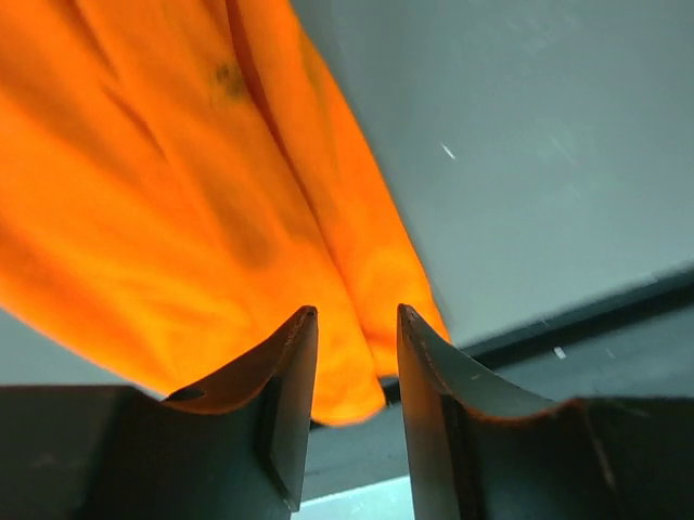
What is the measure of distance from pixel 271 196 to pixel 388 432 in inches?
8.76

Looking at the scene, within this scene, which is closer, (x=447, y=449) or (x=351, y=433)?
(x=447, y=449)

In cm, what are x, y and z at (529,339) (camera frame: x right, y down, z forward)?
(10.1, 4.5, 24.0)

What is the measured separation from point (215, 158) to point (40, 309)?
0.341 ft

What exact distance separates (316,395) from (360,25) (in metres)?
0.170

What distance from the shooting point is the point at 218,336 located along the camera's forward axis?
0.204 metres

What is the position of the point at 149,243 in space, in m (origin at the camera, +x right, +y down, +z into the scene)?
(-0.080, -0.007, 0.166)

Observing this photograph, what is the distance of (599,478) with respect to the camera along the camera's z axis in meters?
0.030

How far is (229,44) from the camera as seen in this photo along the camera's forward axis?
118 mm

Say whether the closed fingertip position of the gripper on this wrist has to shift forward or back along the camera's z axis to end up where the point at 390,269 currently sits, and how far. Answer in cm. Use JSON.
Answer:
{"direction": "forward", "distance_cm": 2.7}

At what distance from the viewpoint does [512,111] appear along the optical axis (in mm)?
141

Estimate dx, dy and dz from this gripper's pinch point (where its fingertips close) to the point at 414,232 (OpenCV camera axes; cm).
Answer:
(2.5, -3.1, 2.7)

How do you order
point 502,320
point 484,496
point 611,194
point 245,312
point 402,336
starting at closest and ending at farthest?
point 484,496
point 402,336
point 611,194
point 245,312
point 502,320

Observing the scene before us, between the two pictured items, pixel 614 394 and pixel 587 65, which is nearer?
pixel 587 65

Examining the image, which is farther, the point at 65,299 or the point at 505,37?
the point at 65,299

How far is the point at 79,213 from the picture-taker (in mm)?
154

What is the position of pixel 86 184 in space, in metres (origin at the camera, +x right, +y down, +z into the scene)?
(-0.092, -0.026, 0.145)

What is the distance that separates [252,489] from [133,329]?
0.494 ft

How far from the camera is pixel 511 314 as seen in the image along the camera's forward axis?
8.71 inches

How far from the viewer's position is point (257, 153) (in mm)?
137

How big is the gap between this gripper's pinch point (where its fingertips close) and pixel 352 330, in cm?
4.4

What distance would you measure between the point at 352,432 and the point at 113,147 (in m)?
0.244

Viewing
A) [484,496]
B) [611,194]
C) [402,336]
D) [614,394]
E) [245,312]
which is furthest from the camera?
[614,394]

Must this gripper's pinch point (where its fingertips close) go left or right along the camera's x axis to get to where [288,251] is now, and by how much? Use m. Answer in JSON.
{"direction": "left", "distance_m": 0.025}

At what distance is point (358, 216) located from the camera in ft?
0.519

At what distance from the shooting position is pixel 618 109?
143mm

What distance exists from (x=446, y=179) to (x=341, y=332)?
8.1cm
